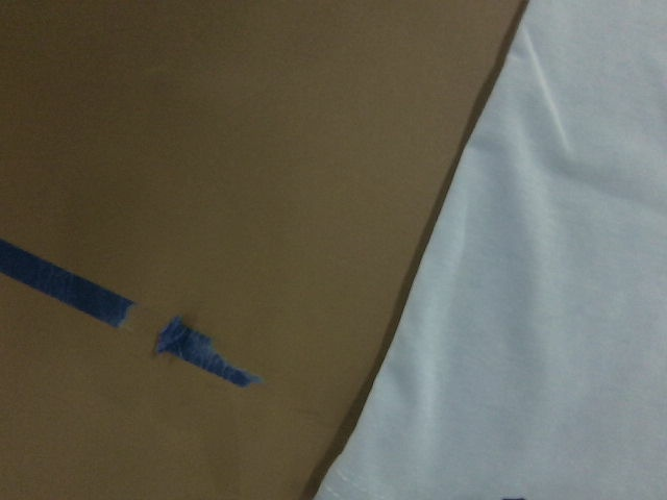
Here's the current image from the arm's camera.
From where the picture was taken, the spot at 226,195 is about 6.3 inches away.
The 3D distance between the spot at 644,152 and the spot at 226,195 comes to 5.4 inches.
The actual distance between the spot at 202,370 and the spot at 118,413 is close to 1.3 inches.
